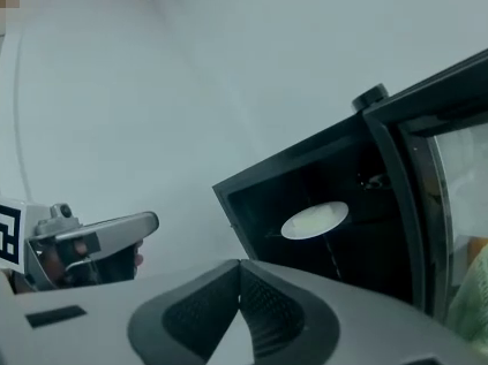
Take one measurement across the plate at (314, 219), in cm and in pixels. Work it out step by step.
Physical size ≈ 15.6 cm
Opposite edges: (280, 232), (349, 209)
Size in the image = √((349 - 280)² + (232 - 209)²) = 73 px
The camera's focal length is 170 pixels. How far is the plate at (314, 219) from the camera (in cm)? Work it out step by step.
Distance = focal length × physical size / size in the image = 170 × 15.6 / 73 = 36.3 cm
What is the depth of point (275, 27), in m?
0.637
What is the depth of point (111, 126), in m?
0.630
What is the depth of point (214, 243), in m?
0.760
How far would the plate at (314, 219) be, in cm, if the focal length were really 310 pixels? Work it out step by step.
Distance = focal length × physical size / size in the image = 310 × 15.6 / 73 = 66.2 cm
